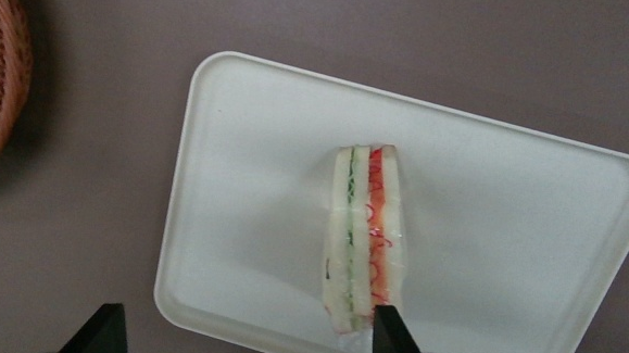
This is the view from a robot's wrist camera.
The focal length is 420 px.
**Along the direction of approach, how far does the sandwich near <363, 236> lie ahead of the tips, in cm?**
The sandwich near <363, 236> is 14.9 cm ahead.

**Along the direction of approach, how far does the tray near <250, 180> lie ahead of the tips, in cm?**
The tray near <250, 180> is 21.4 cm ahead.

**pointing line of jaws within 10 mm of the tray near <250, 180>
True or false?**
False.

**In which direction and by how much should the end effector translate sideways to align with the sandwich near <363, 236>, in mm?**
Around 72 mm right.

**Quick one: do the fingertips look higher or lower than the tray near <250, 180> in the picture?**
In the picture, the fingertips appear lower than the tray near <250, 180>.

